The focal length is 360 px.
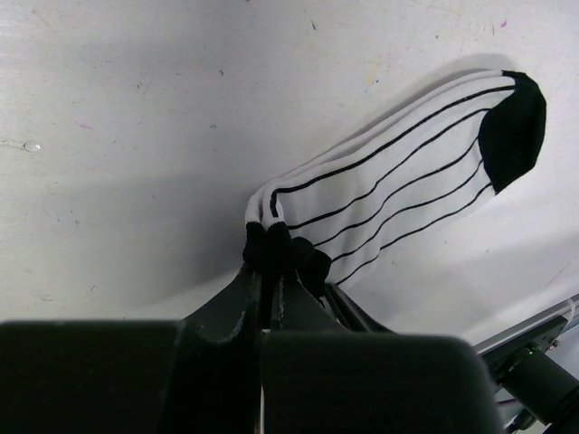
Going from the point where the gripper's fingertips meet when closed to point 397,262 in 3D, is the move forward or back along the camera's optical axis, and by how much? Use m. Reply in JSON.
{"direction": "forward", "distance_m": 0.065}

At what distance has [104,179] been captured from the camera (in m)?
0.111

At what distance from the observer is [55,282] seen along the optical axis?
0.120 meters

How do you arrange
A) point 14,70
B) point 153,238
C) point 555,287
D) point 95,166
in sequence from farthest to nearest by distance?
point 555,287, point 153,238, point 95,166, point 14,70

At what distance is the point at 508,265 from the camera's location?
0.299 m

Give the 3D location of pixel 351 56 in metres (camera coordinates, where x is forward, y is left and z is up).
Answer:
(0.129, -0.023, 0.060)

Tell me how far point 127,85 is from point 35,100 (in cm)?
2.3

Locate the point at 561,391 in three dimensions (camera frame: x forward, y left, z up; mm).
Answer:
(373, -290, -184)

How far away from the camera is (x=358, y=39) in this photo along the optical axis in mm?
127

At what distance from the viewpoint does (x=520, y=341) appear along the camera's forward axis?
1.336 ft

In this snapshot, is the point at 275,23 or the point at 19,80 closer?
the point at 19,80

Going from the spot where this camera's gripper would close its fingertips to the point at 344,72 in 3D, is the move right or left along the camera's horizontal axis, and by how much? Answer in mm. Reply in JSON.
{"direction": "right", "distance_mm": 27}

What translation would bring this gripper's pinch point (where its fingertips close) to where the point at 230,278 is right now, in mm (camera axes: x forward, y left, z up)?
(7, 20, -8)

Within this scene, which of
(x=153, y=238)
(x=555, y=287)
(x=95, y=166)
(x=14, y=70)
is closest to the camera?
(x=14, y=70)

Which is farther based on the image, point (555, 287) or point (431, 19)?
point (555, 287)

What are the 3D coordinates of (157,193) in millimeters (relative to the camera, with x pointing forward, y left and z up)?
(121, 45, 9)

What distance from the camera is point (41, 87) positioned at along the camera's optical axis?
0.300 ft

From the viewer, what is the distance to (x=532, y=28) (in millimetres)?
167

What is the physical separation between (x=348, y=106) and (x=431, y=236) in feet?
0.378

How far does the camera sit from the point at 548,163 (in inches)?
9.48

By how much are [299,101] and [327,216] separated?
52mm

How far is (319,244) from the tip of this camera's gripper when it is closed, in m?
0.026

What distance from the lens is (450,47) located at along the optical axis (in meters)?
0.149

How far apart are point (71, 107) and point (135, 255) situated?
55 mm

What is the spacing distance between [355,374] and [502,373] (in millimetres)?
493
